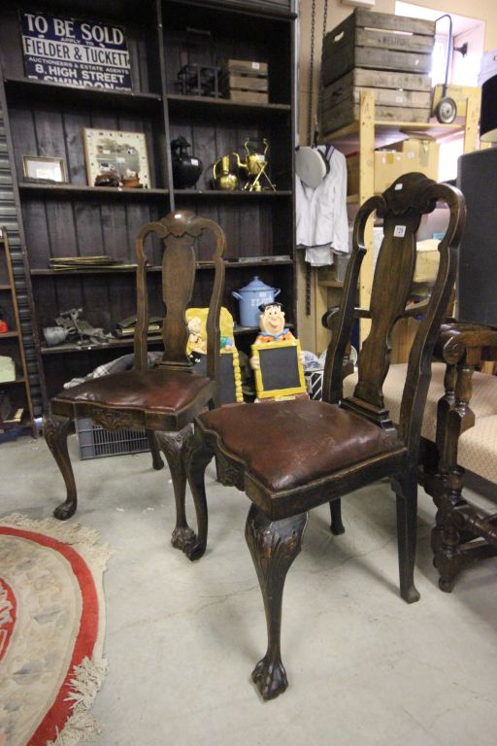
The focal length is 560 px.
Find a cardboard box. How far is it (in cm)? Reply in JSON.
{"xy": [397, 163], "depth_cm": 250.9}
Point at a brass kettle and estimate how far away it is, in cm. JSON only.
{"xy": [254, 166], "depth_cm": 253.0}
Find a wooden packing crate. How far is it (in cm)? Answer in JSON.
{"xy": [377, 45], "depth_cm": 238.2}
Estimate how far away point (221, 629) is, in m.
1.323
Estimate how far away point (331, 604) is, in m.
1.377
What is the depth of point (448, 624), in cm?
131.6
